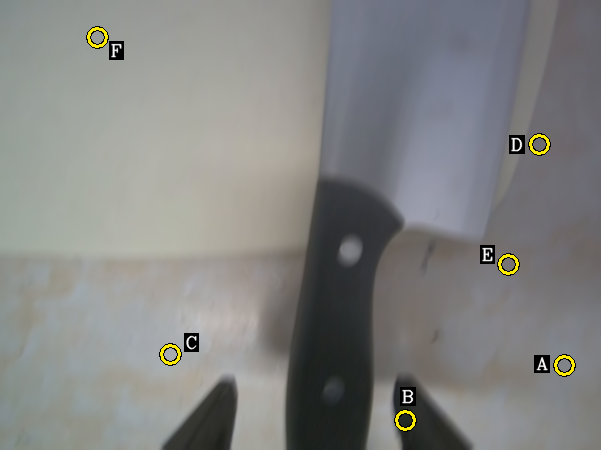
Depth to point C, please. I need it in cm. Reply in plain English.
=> Somewhere near 11.7 cm.
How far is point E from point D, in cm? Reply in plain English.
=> My estimate is 4.2 cm.
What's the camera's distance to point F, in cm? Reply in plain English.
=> Depth: 9.7 cm.
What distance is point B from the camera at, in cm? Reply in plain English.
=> Roughly 7.9 cm.
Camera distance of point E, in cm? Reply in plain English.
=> It's 9.4 cm away.
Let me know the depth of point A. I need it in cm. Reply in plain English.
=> 9.6 cm, roughly.
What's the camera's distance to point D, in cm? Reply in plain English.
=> Around 8.6 cm.
